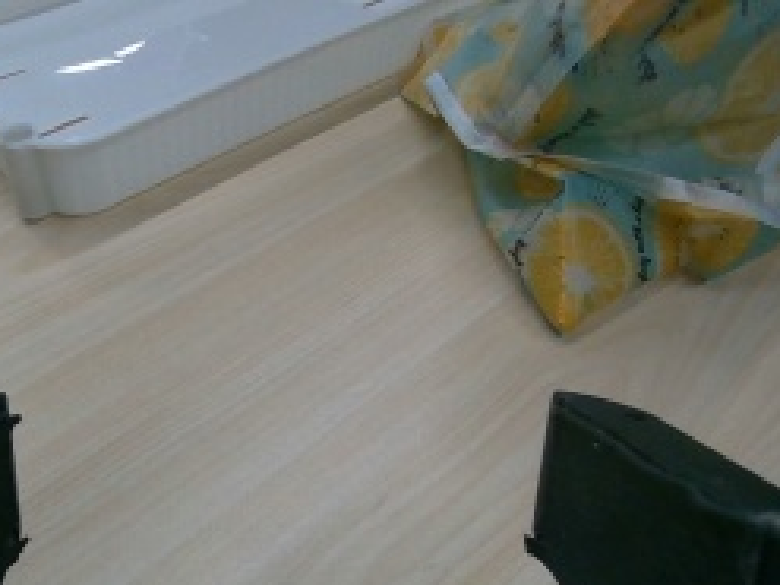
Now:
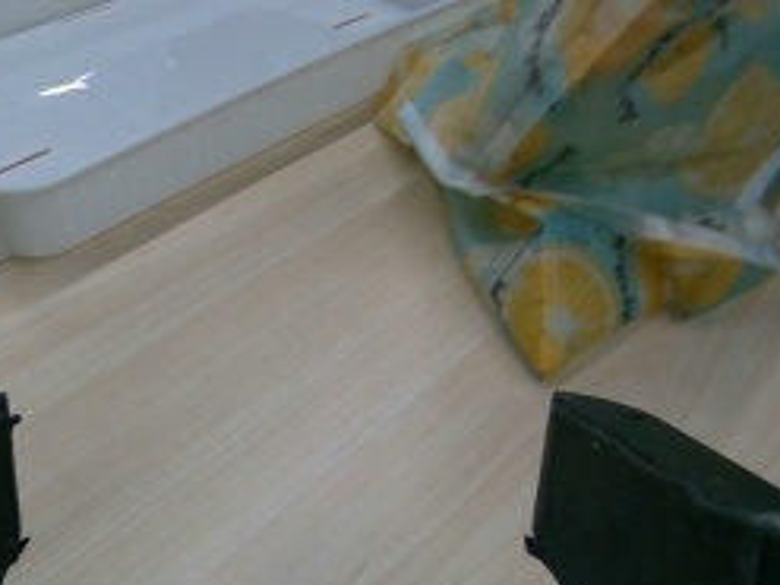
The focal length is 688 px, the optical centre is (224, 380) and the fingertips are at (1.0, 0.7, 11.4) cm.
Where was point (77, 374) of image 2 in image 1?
[113, 322]
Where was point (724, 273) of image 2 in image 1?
[740, 235]
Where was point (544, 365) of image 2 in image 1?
[562, 320]
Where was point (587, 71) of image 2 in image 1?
[608, 31]
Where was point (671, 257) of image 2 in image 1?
[688, 219]
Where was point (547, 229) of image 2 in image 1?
[568, 189]
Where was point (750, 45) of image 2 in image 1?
[769, 12]
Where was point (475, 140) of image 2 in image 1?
[499, 105]
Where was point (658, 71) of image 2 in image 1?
[678, 32]
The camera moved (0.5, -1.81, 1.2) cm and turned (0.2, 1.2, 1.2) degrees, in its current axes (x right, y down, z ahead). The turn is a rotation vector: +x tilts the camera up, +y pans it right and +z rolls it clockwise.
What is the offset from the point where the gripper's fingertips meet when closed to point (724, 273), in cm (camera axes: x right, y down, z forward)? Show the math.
Same point in image 1: (740, 235)
Lens distortion: small
Without the rotation = (740, 235) rotated by (-0.2, -1.2, -1.2) degrees = (714, 229)
Disparity in y = 229 - 273 = -44 px
Pixels from centre = 229 - 380 = -151 px
Depth = (focal length * move down - pixels from centre * move ahead) / disparity = (688 * (-1.81) - (-151) * 1.2) / (-44) = (-1245.28 - (-181.2)) / (-44) = -1064.08 / (-44) = 24.2 cm
Right of the camera ≈ 17.8 cm
Down from the camera ≈ -3.8 cm
From the fingertips = (right, down, depth) - fingertips = (17.8, -3.8, 24.2) - (1.0, 0.7, 11.4) = (16.8, -4.5, 12.8) cm
Would closing now pinch that exact spot? no
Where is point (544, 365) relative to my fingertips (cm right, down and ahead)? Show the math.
Same point in image 1: (562, 320)
Lens distortion: small
Without the rotation = (562, 320) rotated by (-0.2, -1.2, -1.2) degrees = (543, 316)
Disparity in y = 316 - 365 = -49 px
Pixels from centre = 316 - 380 = -64 px
Depth = (focal length * move down - pixels from centre * move ahead) / disparity = (688 * (-1.81) - (-64) * 1.2) / (-49) = (-1245.28 - (-76.8)) / (-49) = -1168.48 / (-49) = 23.8 cm
Right of the camera = (x - centre x) * depth / focal length = (544 - 224) * 23.8 / 688 = 11.1 cm
Down from the camera = (y - centre y) * depth / focal length = (365 - 380) * 23.8 / 688 = -0.5 cm
From the fingertips = (right, down, depth) - fingertips = (11.1, -0.5, 23.8) - (1.0, 0.7, 11.4) = (10.1, -1.2, 12.4) cm
Would closing now pinch that exact spot? no
